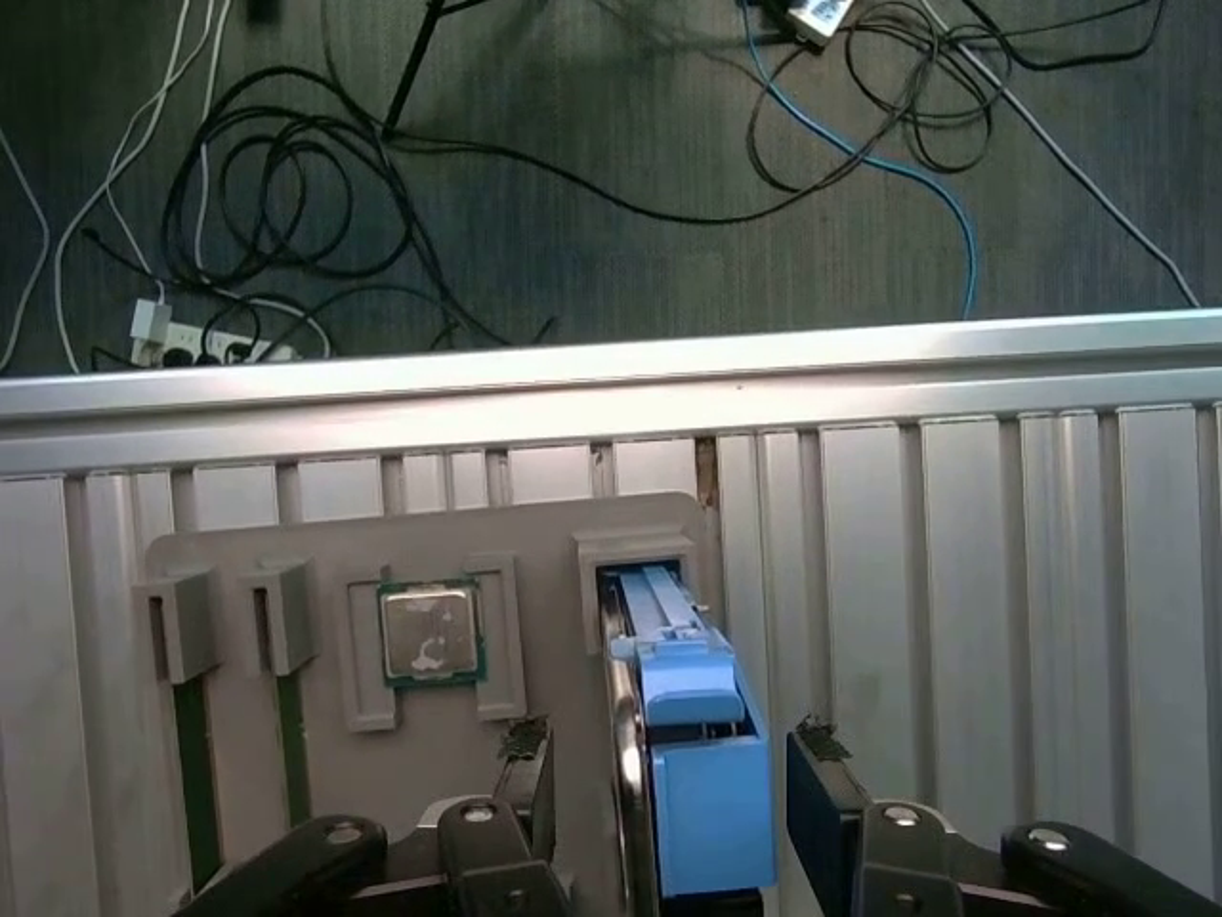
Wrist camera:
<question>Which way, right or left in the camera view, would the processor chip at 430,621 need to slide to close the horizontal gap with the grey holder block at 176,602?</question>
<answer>left</answer>
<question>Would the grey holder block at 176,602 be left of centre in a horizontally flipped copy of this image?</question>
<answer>no</answer>
